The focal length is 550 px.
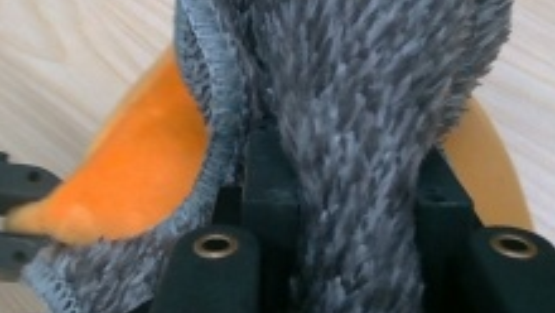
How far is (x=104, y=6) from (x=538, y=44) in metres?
0.22

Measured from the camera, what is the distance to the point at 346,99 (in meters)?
0.08

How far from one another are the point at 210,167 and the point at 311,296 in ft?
0.12

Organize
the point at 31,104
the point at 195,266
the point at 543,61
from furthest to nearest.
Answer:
the point at 31,104, the point at 543,61, the point at 195,266

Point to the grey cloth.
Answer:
[359,74]

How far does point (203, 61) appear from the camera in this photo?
0.335 feet

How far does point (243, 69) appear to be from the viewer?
0.314ft

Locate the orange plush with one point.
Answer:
[134, 162]

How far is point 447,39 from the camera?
77 mm

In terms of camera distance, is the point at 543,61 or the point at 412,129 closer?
the point at 412,129

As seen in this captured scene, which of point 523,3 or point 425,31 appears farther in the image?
point 523,3

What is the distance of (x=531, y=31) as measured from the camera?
25.0 cm

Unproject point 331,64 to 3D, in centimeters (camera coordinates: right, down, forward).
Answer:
(0.8, -1.3, 7.9)

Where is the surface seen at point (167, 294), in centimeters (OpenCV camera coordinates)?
(-1.2, 1.6, 6.4)

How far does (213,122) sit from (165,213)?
0.083ft

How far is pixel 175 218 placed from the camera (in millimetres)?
111

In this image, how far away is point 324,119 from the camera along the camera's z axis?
0.08 m

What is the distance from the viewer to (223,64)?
0.10m
